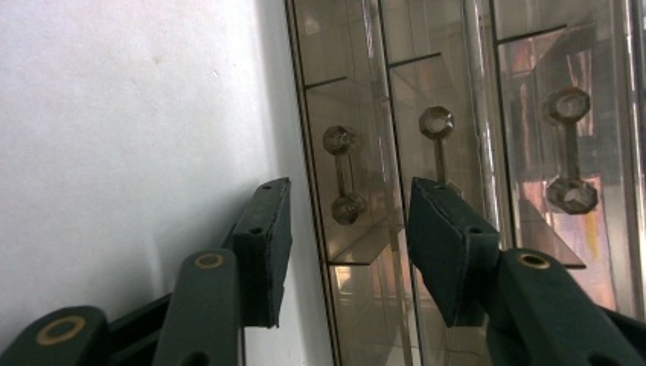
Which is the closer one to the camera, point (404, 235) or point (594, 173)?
point (594, 173)

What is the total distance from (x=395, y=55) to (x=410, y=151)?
0.034m

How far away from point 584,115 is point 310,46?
0.091m

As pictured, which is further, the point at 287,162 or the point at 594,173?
the point at 287,162

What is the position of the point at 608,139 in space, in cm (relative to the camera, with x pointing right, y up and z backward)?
(7.9, 1.2, -9.1)

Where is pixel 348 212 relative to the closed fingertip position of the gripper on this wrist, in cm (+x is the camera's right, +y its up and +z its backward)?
(0.1, -0.5, -1.4)

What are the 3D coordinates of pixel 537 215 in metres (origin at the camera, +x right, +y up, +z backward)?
(0.066, -0.010, -0.101)

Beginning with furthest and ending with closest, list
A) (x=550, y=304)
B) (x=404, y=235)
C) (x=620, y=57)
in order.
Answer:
(x=404, y=235) → (x=620, y=57) → (x=550, y=304)

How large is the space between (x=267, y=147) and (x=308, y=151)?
0.93 inches

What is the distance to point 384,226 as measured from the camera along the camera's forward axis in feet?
0.403

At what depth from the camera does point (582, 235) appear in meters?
0.097

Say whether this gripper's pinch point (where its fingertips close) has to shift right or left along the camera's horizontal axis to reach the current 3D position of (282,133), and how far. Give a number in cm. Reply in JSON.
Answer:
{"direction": "left", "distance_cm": 2.3}

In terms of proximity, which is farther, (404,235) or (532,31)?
(404,235)

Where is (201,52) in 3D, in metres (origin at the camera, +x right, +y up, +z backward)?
(-0.032, 0.034, -0.087)

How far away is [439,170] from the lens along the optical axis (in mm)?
111

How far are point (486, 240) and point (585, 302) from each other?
18 mm

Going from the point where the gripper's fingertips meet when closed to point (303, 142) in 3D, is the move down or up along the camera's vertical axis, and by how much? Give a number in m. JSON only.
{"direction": "up", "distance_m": 0.022}

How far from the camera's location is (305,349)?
12.0 centimetres

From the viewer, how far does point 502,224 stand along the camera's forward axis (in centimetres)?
10.7

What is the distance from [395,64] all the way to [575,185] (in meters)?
0.065

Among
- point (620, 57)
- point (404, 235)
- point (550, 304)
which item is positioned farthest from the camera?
point (404, 235)

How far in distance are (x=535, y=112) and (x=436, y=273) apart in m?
0.059

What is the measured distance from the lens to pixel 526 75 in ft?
0.326

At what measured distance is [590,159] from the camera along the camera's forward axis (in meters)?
0.091

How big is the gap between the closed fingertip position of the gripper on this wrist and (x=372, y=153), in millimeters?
22

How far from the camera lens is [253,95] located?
10.6cm

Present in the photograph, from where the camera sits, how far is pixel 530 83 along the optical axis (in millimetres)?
99
